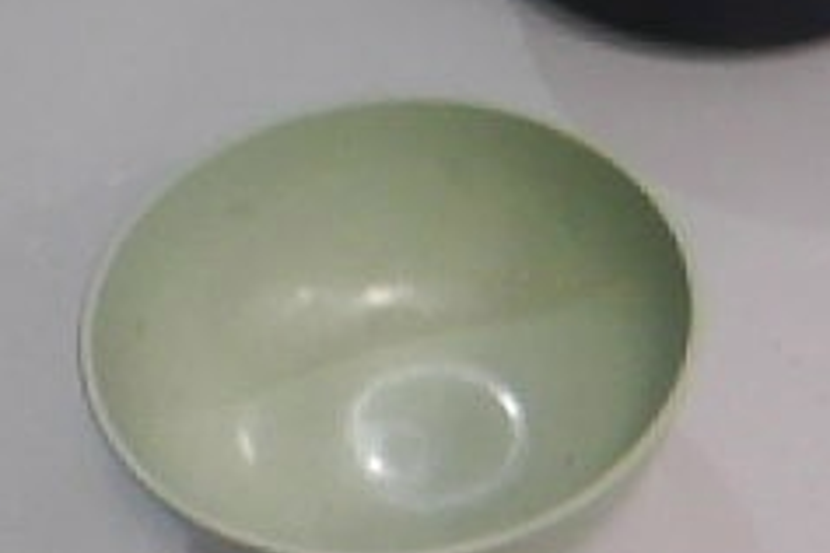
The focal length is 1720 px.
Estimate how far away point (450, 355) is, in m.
0.448
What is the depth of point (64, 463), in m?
0.423
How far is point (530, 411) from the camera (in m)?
0.437
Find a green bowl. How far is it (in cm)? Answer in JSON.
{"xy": [383, 348], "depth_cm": 44.9}
